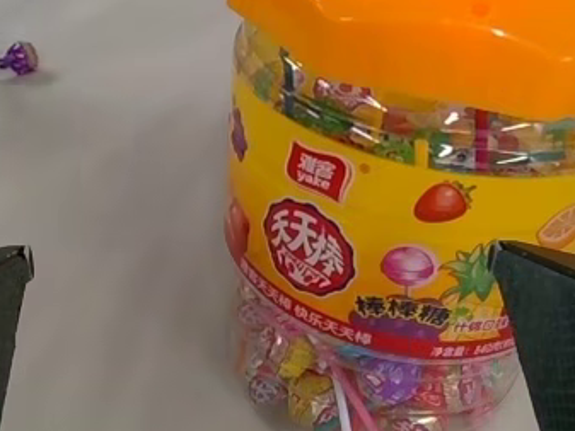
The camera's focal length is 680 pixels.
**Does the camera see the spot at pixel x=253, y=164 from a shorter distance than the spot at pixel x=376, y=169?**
no

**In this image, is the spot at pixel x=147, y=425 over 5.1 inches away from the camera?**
yes

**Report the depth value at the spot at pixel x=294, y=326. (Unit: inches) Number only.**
10.0

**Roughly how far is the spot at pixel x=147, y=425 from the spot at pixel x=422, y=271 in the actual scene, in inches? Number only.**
5.8

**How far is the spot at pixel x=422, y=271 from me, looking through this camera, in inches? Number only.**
8.3

